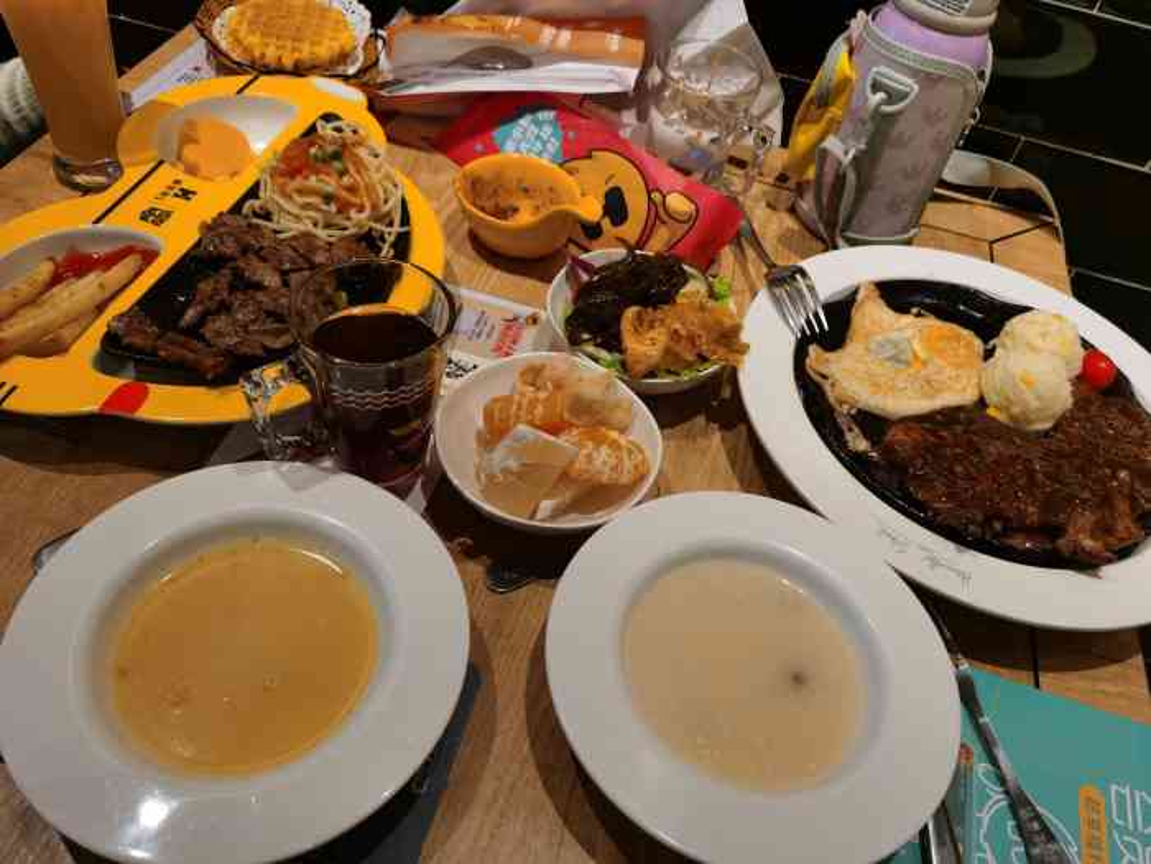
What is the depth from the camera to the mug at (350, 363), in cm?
46.9
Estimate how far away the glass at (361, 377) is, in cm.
46.9
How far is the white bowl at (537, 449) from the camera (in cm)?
50.2
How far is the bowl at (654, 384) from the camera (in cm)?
57.8
